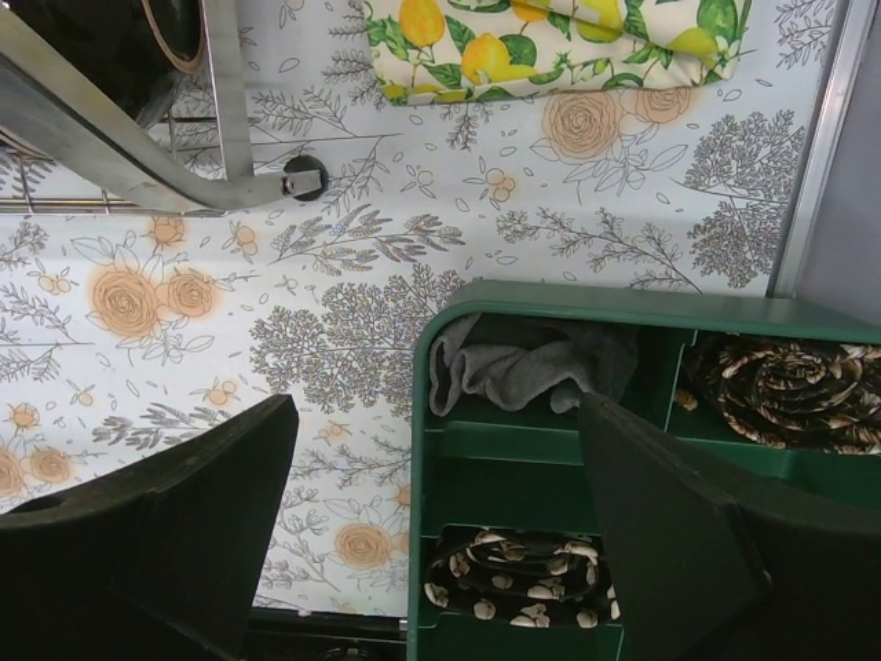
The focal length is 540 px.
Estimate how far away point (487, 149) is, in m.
0.28
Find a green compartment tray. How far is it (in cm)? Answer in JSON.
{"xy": [490, 467], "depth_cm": 33.0}
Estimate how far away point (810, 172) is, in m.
0.28
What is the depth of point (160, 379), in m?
0.34
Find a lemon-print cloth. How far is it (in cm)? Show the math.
Position in the image: (442, 51)
Edges: (373, 52), (738, 52)
Span in the image = 738 - 373 = 365 px
Real span: about 16.2 cm
Depth = focal length * real span / span in the image = 540 * 16.2 / 365 = 24.0 cm
